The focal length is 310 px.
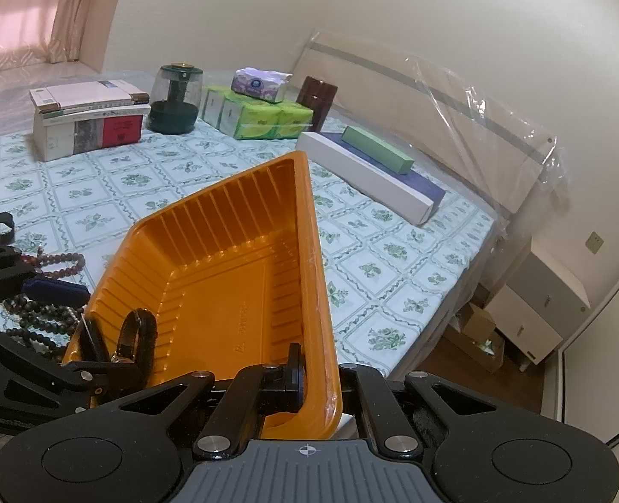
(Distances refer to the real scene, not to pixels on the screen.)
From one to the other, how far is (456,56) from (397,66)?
325mm

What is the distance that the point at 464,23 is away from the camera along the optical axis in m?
1.196

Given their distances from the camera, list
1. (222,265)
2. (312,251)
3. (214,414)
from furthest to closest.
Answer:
1. (222,265)
2. (312,251)
3. (214,414)

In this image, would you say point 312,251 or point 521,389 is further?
point 521,389

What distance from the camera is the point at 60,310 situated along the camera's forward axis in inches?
8.50

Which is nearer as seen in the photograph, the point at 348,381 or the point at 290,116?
the point at 348,381

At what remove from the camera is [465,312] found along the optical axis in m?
1.214

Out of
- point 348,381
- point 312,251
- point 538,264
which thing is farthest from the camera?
point 538,264

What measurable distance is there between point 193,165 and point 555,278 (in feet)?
4.400

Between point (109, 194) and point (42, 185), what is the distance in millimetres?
126

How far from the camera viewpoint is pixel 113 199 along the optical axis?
1.272 ft

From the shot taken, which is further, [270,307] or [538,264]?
[538,264]

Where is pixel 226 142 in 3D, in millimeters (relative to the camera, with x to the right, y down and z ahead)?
(-178, -237, 648)

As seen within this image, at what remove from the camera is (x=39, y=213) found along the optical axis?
1.013ft

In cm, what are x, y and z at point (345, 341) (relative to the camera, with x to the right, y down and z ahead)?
(3.9, 9.7, 33.6)

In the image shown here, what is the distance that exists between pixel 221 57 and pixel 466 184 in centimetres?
138.3

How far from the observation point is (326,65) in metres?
1.687

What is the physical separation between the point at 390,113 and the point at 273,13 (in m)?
0.870

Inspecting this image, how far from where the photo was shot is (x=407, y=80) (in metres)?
1.442

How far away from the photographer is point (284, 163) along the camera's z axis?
27.9 centimetres

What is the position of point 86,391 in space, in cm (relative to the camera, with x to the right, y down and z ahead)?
(-11.1, 6.7, 11.8)

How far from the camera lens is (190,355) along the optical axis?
209mm

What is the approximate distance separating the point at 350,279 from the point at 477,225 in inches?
27.01
